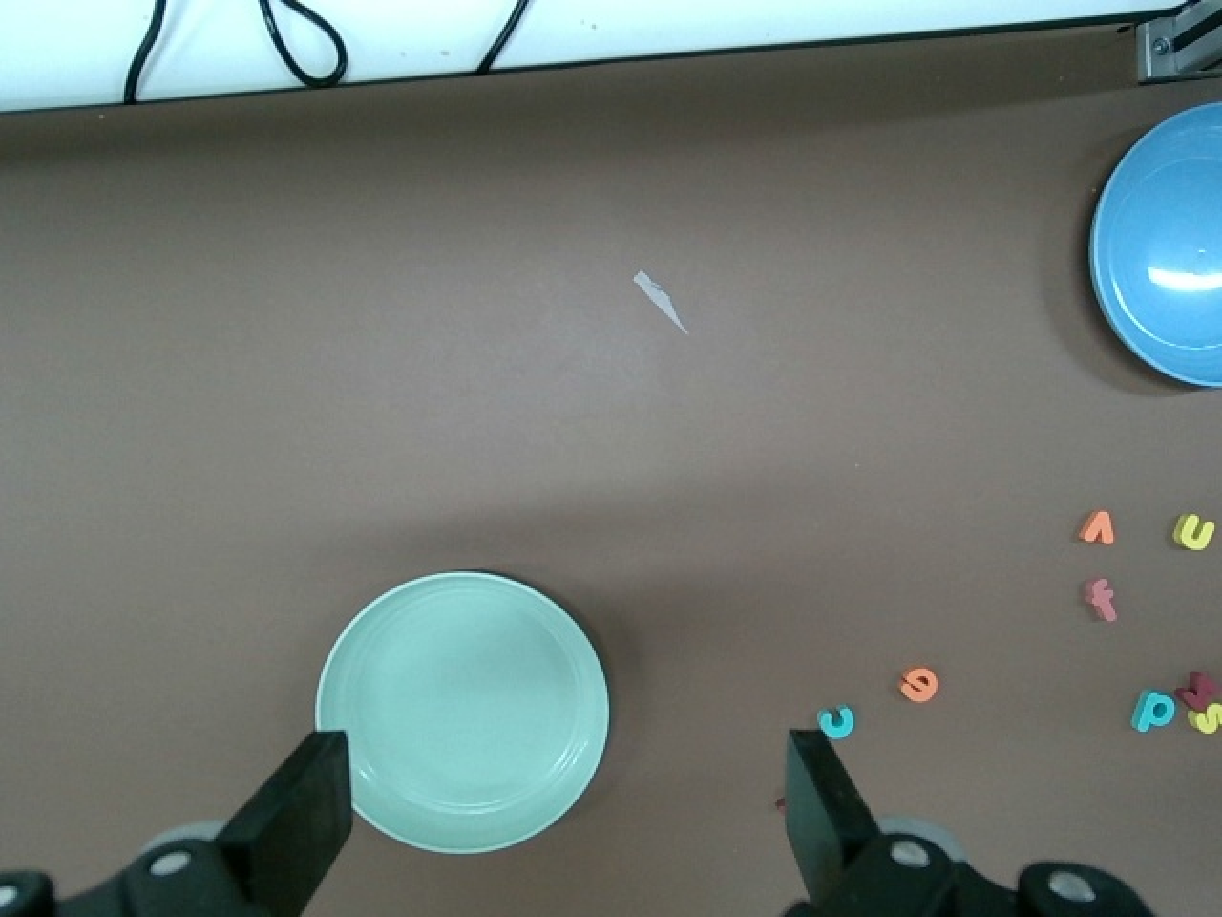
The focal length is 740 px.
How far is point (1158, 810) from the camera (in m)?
0.563
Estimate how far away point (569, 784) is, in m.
0.514
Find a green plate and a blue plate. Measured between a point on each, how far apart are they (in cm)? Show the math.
Green plate: at (466, 711), depth ≈ 52.3 cm
Blue plate: at (1165, 249), depth ≈ 52.8 cm
Offset across the image ≈ 60.0 cm
Depth offset = 52.8 - 52.3 = 0.5 cm
Total distance = √(offset across the image² + depth offset²) = √(60.0² + 0.5²) = 60.0 cm
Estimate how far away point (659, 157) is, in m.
0.508
